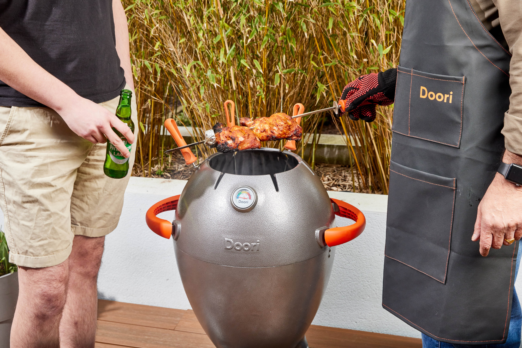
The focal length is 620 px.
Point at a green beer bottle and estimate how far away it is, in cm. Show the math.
Location: (112, 153)
Edge pixels: (113, 178), (127, 89)
Span in the image = √((127 - 113)² + (178 - 89)²) = 90 px
Physical span ≈ 22.7 cm
Depth = focal length × physical span / span in the image = 620 × 22.7 / 90 = 156.4 cm
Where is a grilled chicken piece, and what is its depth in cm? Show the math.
Location: (274, 127)
Edge pixels: (239, 122), (302, 130)
Span in the image = √((302 - 239)² + (130 - 122)²) = 64 px
Physical span ≈ 16.6 cm
Depth = focal length × physical span / span in the image = 620 × 16.6 / 64 = 160.8 cm
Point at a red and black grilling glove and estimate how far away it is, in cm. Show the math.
Location: (368, 95)
Edge pixels: (337, 115), (396, 74)
Span in the image = √((396 - 337)² + (115 - 74)²) = 72 px
Physical span ≈ 18.8 cm
Depth = focal length × physical span / span in the image = 620 × 18.8 / 72 = 161.9 cm
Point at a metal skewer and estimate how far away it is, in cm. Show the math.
Location: (212, 138)
Edge pixels: (165, 152), (338, 105)
Span in the image = √((338 - 165)² + (152 - 105)²) = 179 px
Physical span ≈ 46.2 cm
Depth = focal length × physical span / span in the image = 620 × 46.2 / 179 = 160.0 cm
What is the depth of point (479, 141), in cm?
134.8
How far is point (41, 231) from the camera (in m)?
1.474
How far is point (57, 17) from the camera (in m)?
1.434
